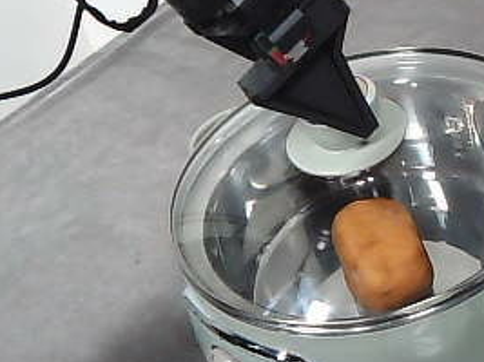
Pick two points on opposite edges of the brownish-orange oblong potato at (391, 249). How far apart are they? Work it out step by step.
Actual span ≈ 5.1 cm
Endpoints: (343, 266), (421, 239)
Apparent span = √((421 − 343)² + (266 − 239)²) = 83 px
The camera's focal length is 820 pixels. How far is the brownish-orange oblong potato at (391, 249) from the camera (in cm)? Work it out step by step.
Distance from the camera = focal length × actual span ÷ apparent span = 820 × 5.1 ÷ 83 = 50.4 cm
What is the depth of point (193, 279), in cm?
46.9
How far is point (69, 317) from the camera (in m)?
0.66
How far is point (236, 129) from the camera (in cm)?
55.0
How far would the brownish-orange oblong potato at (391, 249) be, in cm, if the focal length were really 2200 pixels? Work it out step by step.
Distance from the camera = focal length × actual span ÷ apparent span = 2200 × 5.1 ÷ 83 = 135.2 cm
